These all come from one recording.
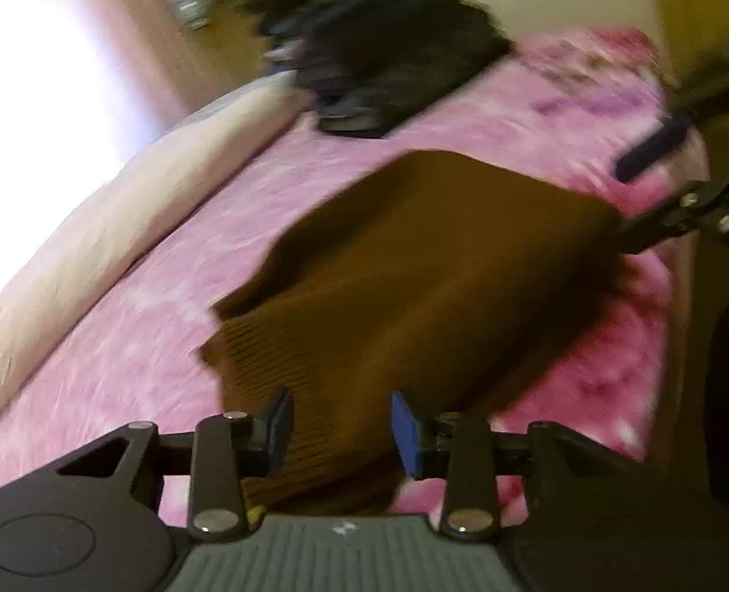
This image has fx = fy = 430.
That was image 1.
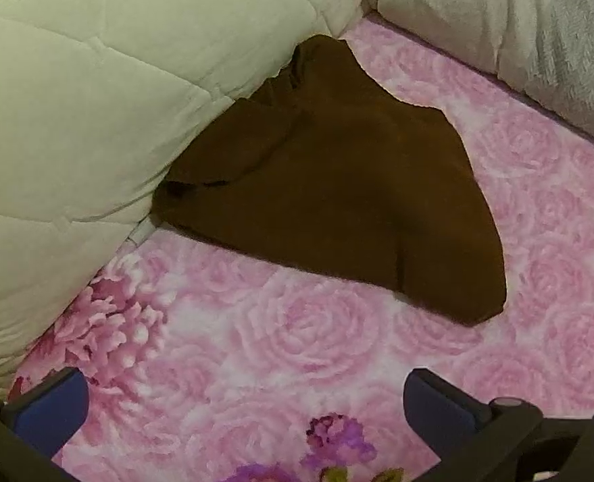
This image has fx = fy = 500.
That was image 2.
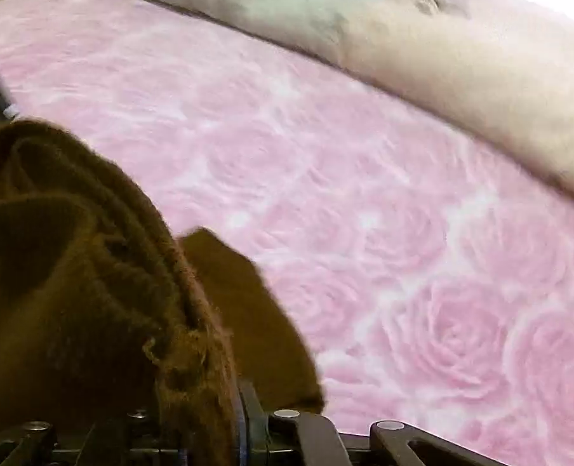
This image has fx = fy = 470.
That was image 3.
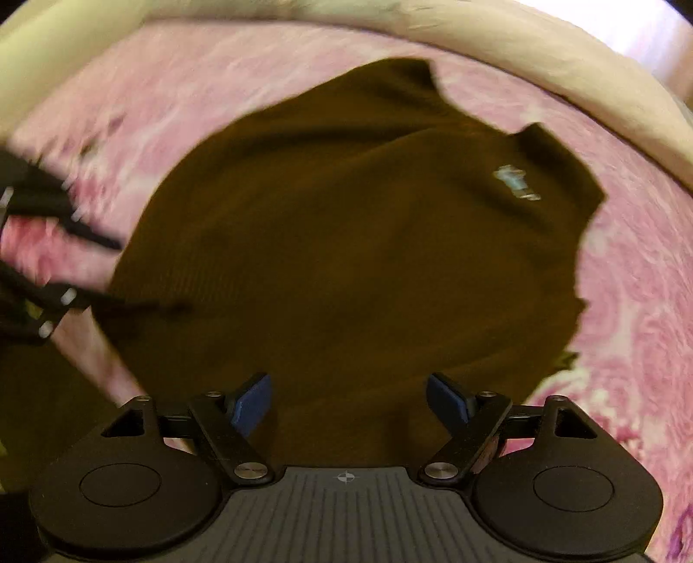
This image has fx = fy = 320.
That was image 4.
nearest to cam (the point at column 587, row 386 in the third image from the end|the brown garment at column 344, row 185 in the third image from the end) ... point at column 587, row 386 in the third image from the end
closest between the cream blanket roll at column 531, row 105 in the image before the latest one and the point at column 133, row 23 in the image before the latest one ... cream blanket roll at column 531, row 105 in the image before the latest one
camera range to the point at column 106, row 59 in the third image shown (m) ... 0.654
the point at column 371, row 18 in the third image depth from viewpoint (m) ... 0.606
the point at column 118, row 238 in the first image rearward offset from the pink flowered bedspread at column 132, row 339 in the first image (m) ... 0.184
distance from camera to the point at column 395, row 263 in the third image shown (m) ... 0.397
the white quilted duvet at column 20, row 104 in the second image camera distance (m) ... 0.375
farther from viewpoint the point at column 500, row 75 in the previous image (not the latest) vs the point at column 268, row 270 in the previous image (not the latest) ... point at column 500, row 75 in the previous image (not the latest)
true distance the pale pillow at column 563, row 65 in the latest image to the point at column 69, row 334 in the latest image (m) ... 0.824
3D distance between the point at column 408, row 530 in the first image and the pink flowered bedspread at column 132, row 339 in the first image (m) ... 0.460
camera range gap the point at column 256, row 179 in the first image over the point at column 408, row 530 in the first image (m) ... 0.618
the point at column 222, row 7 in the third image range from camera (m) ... 0.723
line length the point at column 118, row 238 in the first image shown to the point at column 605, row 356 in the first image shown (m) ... 0.685
